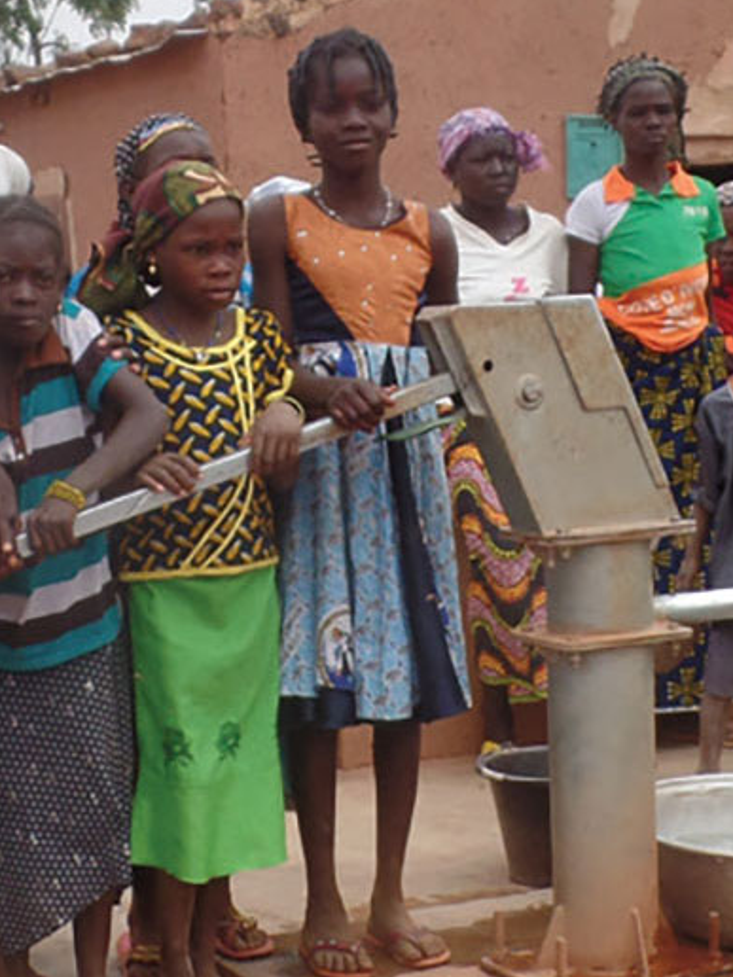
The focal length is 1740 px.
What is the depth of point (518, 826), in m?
3.852
